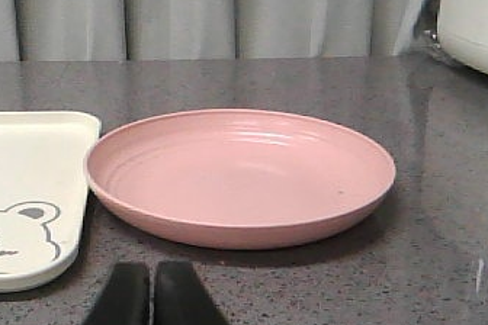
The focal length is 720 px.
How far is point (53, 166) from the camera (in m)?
0.519
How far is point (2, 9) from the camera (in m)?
0.831
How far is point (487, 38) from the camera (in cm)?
67.7
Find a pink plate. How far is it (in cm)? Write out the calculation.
Position in the image: (214, 179)
Opposite edges: (89, 179), (394, 179)
Size in the image = 394 - 89 = 305 px
True size ~ 18.6 cm
Depth = focal length * true size / size in the image = 720 * 18.6 / 305 = 43.9 cm
